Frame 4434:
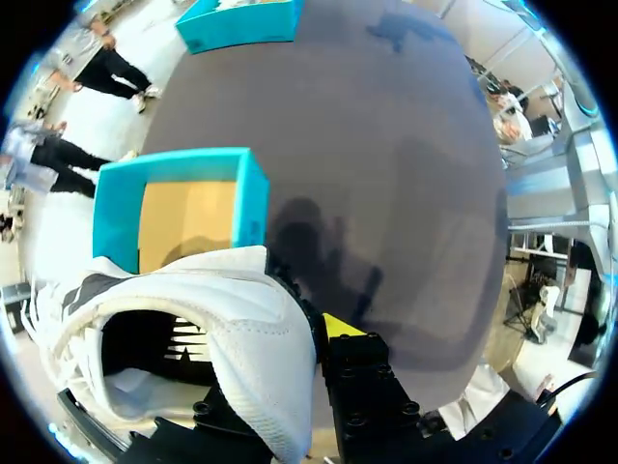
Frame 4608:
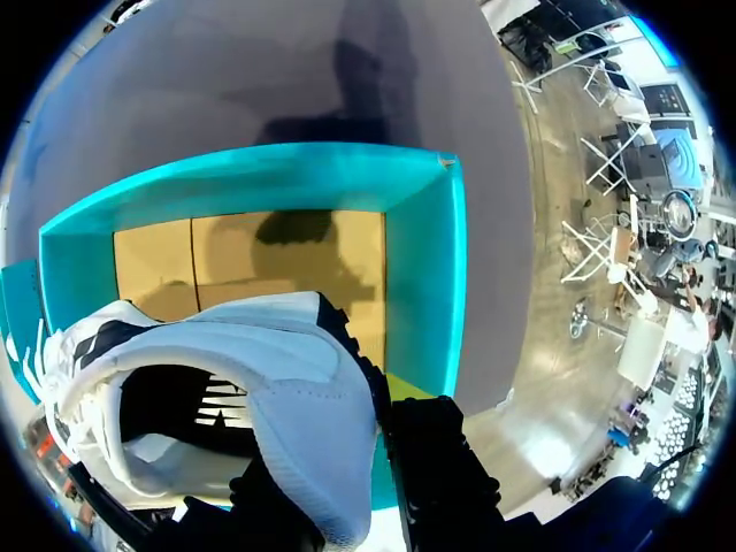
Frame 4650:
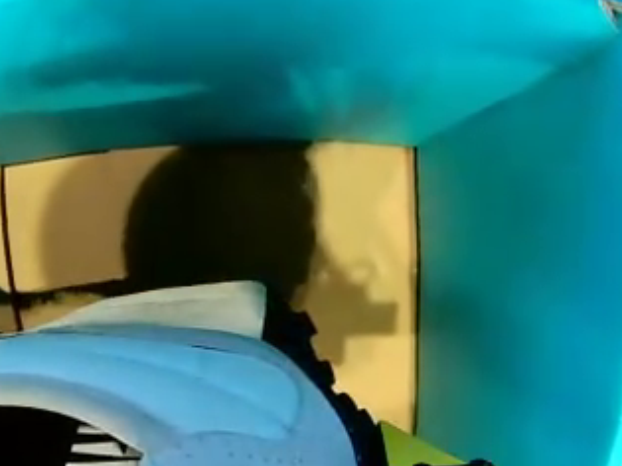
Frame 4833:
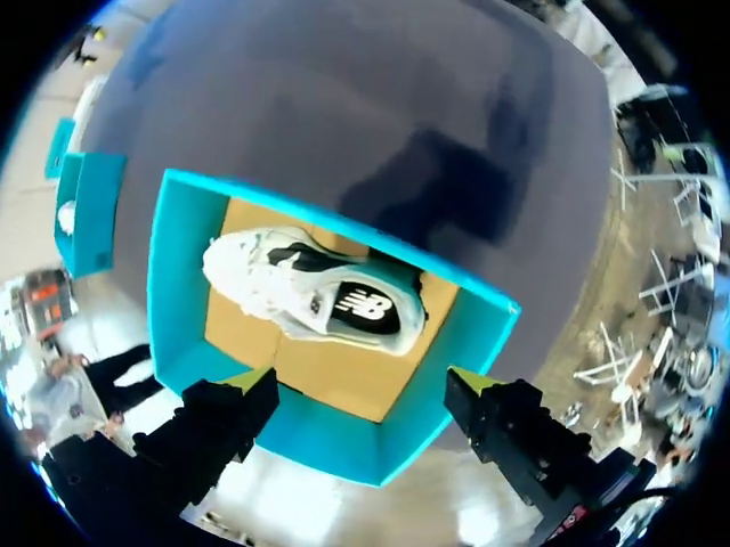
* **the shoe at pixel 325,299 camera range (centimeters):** 21.8
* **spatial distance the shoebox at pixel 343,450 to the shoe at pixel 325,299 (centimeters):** 24.2
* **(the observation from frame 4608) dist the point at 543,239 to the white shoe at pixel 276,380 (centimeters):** 168.1
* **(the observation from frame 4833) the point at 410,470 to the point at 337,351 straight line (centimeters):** 187.0
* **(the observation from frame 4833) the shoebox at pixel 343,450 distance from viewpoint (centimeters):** 28.7
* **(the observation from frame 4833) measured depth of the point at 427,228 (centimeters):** 30.2
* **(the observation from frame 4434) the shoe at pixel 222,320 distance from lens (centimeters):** 6.4
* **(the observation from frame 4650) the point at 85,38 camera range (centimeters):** 7.5
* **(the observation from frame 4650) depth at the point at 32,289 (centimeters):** 18.0
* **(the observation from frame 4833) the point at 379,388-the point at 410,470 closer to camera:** point at 379,388
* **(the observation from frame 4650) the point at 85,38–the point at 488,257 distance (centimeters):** 13.1
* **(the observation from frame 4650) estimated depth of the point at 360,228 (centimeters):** 19.5
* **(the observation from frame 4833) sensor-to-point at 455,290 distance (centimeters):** 31.0
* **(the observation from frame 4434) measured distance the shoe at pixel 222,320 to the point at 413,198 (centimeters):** 39.3
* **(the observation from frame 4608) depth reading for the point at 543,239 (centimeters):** 124.2
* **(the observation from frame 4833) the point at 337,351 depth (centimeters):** 34.5
